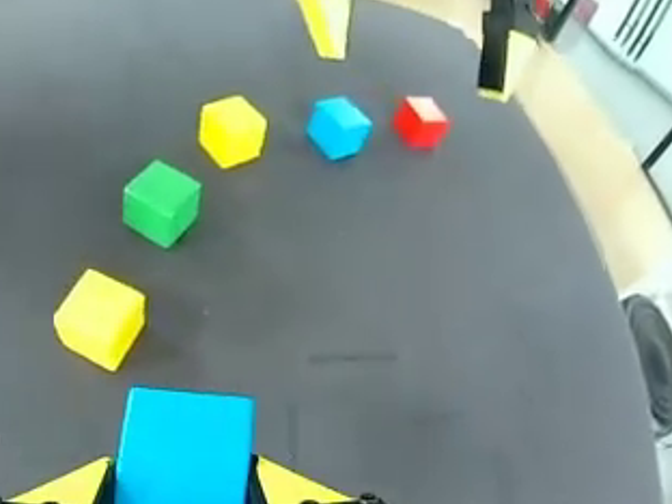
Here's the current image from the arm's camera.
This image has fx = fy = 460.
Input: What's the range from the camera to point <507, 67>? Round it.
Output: 20 cm
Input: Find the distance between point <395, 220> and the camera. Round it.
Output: 31 cm
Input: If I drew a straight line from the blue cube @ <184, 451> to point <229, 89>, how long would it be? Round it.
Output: 30 cm
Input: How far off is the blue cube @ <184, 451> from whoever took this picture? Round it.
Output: 9 cm
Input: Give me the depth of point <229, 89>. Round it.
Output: 34 cm
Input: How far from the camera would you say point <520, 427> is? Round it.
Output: 26 cm
